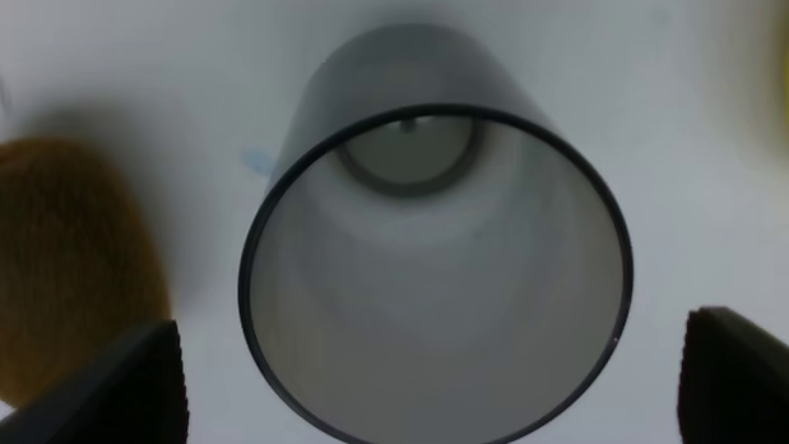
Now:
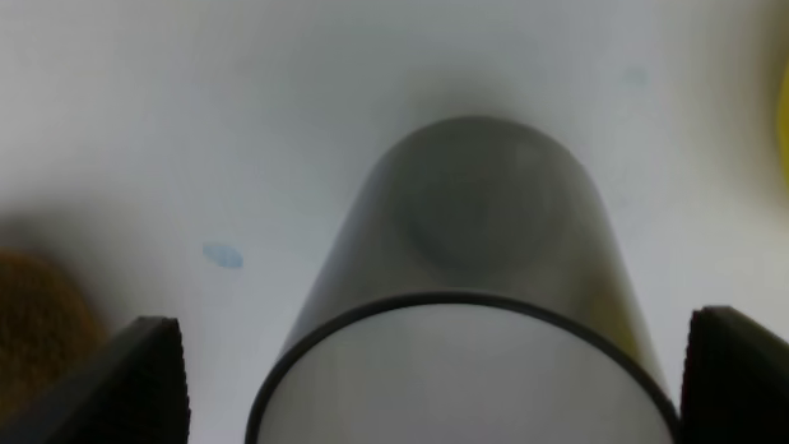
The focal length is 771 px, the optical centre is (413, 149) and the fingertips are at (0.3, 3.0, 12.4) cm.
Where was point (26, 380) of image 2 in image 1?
[79, 251]
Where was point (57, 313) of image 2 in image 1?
[109, 195]
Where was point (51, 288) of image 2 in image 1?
[102, 173]
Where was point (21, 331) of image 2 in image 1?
[76, 206]
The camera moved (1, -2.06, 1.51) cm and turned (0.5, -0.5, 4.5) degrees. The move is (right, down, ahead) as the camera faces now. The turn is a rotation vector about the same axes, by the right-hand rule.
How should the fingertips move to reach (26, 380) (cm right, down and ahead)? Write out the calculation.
In image 1: (79, 251)
Lens distortion: small
With the camera's turn undone = (79, 251) rotated by (-0.5, 0.5, -4.5) degrees = (96, 283)
Shift in y = 283 - 380 = -97 px
Pixels from centre = 283 - 149 = 134 px
Depth = (focal length · move down - pixels from centre · move ahead) / shift = (771 · (-2.06) - 134 · 1.51) / (-97) = (-1588.26 - 202.34) / (-97) = -1790.6 / (-97) = 18.5 cm
Right of the camera = (x - centre x) · depth / focal length = (26 - 413) · 18.5 / 771 = -9.3 cm
Down from the camera = (y - centre y) · depth / focal length = (380 - 149) · 18.5 / 771 = 5.5 cm
Offset = (right, down, depth) - fingertips = (-9.3, 5.5, 18.5) - (0.3, 3.0, 12.4) = (-9.6, 2.5, 6.1) cm
Would the fingertips close on that exact spot? no
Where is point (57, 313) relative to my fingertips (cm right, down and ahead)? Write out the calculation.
In image 1: (109, 195)
Lens distortion: small
With the camera's turn undone = (109, 195) rotated by (-0.5, 0.5, -4.5) degrees = (121, 225)
Shift in y = 225 - 313 = -88 px
Pixels from centre = 225 - 149 = 76 px
Depth = (focal length · move down - pixels from centre · move ahead) / shift = (771 · (-2.06) - 76 · 1.51) / (-88) = (-1588.26 - 114.76) / (-88) = -1703.02 / (-88) = 19.4 cm
Right of the camera ≈ -8.8 cm
Down from the camera ≈ 4.0 cm
Offset = (right, down, depth) - fingertips = (-8.8, 4.0, 19.4) - (0.3, 3.0, 12.4) = (-9.1, 1.0, 7.0) cm
Would the fingertips close on that exact spot? no
